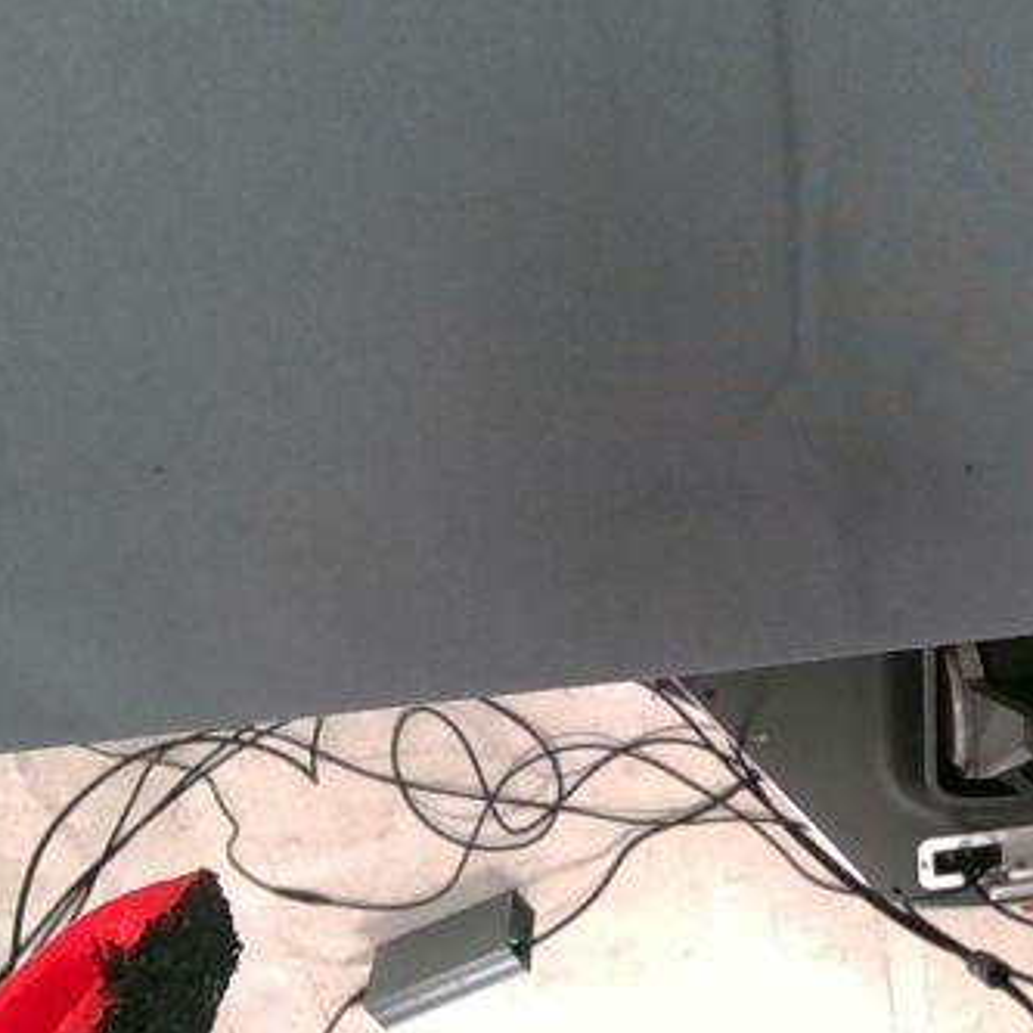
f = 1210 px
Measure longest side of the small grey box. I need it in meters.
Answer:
0.23
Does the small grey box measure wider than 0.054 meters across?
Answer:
yep
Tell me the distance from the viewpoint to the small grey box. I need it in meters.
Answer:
1.43
